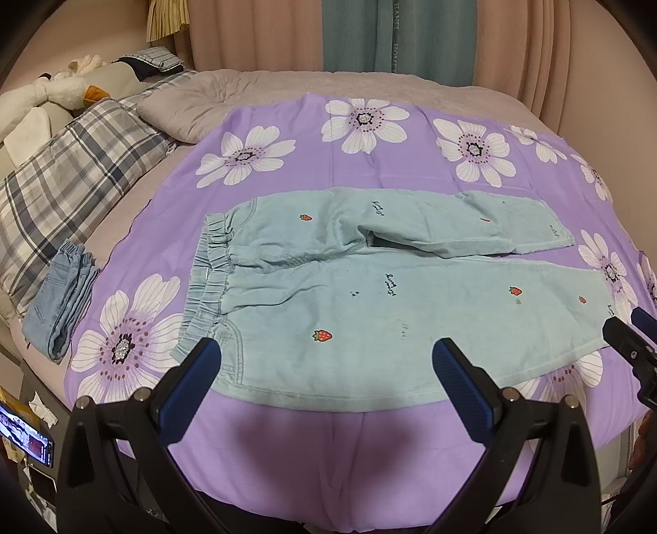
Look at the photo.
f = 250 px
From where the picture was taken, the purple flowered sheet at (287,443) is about 0.186 m away.
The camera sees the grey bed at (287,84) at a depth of 0.861 m.
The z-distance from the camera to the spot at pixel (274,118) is 0.594 m.
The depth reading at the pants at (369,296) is 0.288 m.
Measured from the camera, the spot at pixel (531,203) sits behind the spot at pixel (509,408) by 0.358 m.
